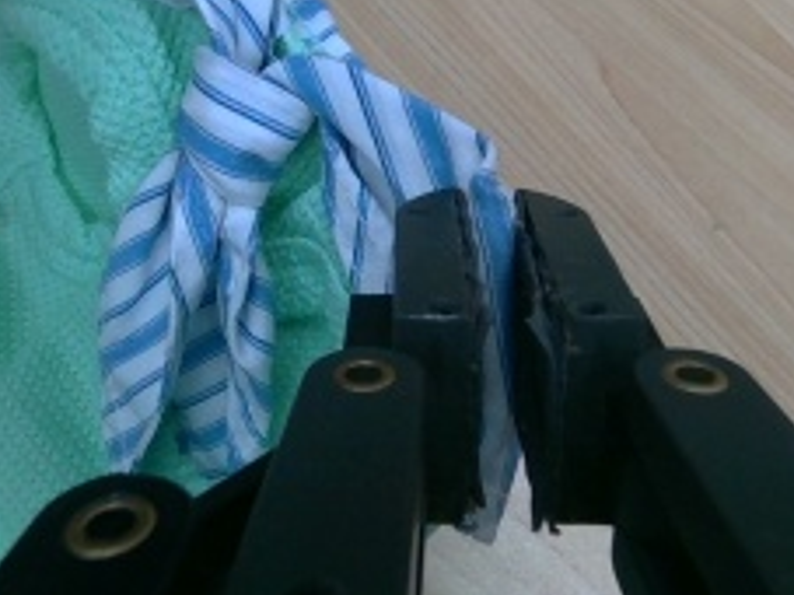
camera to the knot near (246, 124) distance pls 9.7cm
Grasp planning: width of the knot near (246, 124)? 1.5cm
